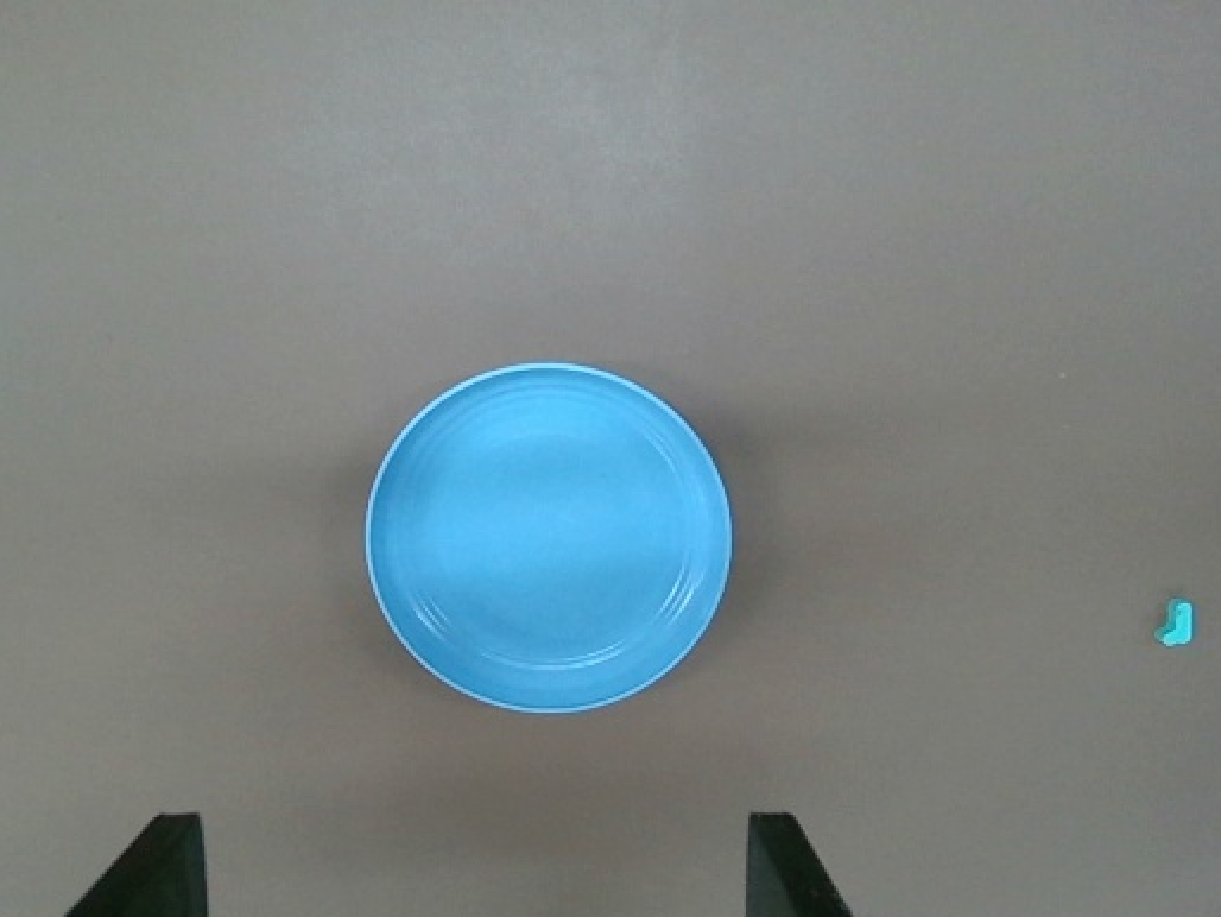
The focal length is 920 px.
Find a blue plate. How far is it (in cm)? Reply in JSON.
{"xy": [547, 516], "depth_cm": 51.4}
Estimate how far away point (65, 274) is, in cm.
49.1
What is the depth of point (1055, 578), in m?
0.521
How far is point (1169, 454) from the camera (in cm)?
50.3
